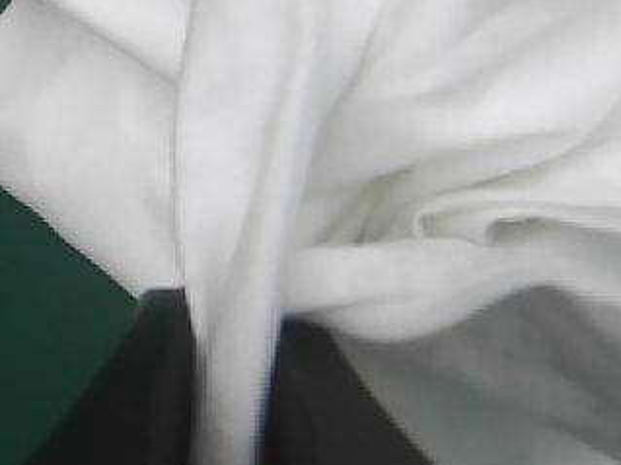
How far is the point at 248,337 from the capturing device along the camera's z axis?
0.101 m

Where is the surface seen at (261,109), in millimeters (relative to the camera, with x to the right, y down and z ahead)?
(-6, -15, 117)

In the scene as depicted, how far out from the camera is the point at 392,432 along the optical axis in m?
0.090

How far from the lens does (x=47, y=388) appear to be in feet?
1.230

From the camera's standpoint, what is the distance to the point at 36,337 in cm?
38.3

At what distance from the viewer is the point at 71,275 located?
377 mm

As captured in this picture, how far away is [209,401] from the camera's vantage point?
0.100 metres

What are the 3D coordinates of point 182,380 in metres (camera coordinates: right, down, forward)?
(-0.013, 0.015, 0.097)

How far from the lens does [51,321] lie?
380 millimetres

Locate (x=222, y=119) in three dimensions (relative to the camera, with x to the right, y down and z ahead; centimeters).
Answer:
(-1.1, -1.4, 11.8)

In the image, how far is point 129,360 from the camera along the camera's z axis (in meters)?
0.099

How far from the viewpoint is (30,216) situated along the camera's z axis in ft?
1.292

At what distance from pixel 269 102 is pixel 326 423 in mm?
43
